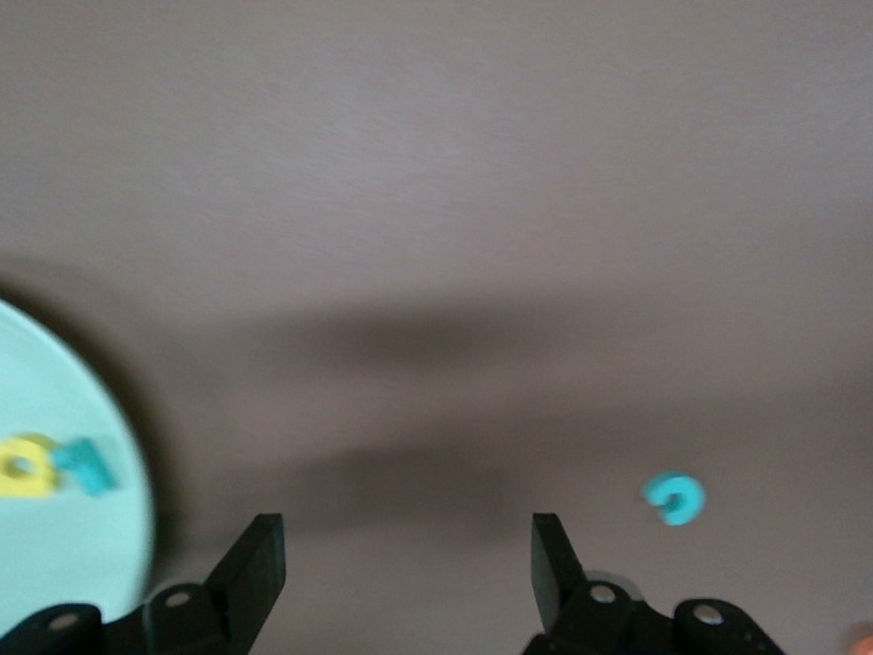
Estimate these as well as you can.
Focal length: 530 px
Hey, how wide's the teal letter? Looks like 1.4 centimetres.
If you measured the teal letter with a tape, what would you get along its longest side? Roughly 2.6 centimetres at its longest.
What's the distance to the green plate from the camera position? Depth: 22.2 centimetres.
